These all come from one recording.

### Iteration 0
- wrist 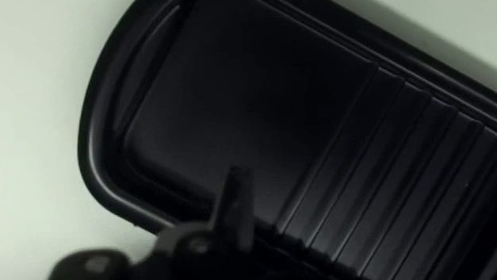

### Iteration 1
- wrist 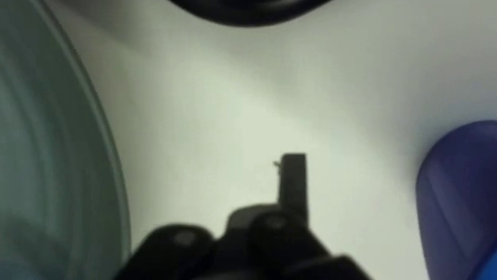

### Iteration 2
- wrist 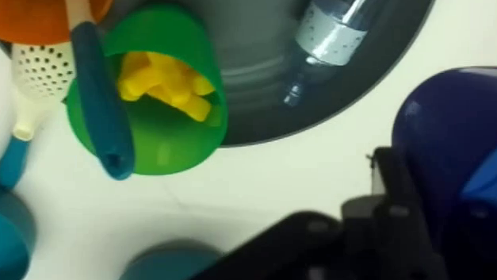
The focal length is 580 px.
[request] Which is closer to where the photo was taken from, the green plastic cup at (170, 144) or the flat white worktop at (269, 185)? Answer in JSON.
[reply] {"result": "green plastic cup"}
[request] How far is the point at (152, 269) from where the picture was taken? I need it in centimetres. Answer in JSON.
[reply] {"result_cm": 46.9}
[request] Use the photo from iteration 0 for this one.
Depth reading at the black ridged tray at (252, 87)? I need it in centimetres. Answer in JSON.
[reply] {"result_cm": 34.1}
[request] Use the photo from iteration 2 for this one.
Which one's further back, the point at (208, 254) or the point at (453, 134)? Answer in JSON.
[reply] {"result": "point at (208, 254)"}
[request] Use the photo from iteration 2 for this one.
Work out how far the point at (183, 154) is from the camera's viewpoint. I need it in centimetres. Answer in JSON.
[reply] {"result_cm": 32.9}
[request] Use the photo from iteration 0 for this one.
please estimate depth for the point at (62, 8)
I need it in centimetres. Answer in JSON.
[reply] {"result_cm": 34.3}
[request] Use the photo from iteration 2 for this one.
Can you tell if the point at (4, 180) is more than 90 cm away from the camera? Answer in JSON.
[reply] {"result": false}
